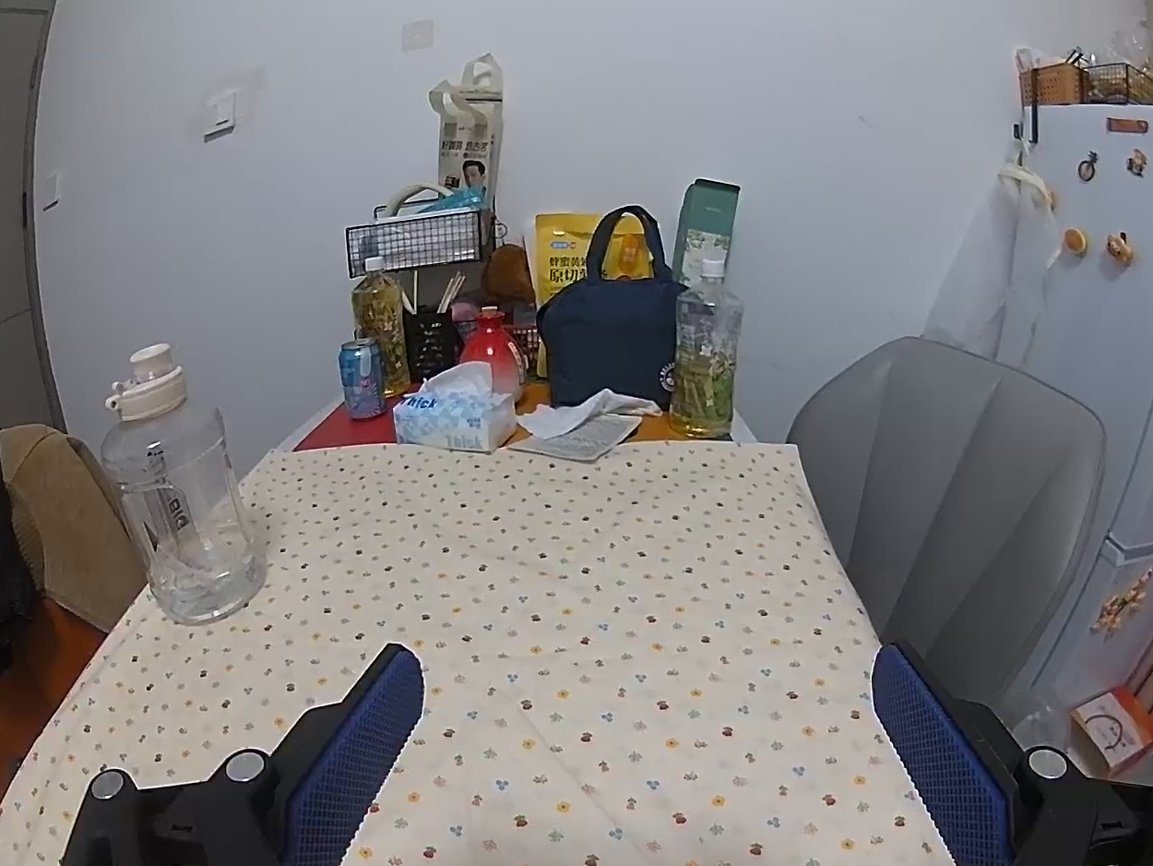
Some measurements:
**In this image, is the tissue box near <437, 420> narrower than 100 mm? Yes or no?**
yes

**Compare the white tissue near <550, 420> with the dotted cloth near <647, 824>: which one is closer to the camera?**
the dotted cloth

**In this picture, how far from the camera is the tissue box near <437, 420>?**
659 mm

